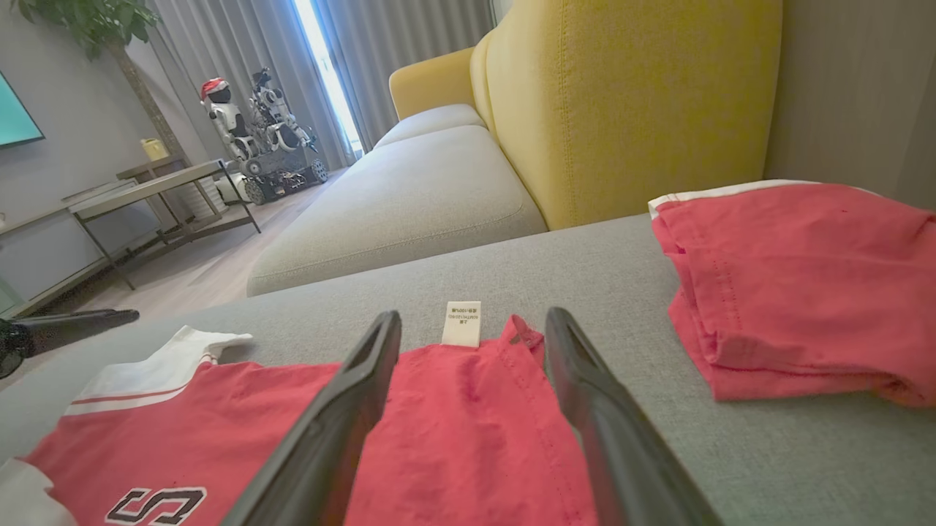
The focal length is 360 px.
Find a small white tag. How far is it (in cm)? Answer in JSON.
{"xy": [463, 311], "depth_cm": 27.2}
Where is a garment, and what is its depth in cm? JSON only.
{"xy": [154, 451], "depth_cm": 23.3}
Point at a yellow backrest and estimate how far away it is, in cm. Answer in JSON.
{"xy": [625, 85], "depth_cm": 44.2}
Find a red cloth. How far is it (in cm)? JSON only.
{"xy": [804, 258], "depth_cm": 18.6}
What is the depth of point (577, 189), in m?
0.53
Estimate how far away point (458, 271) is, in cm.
36.4
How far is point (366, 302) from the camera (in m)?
0.34
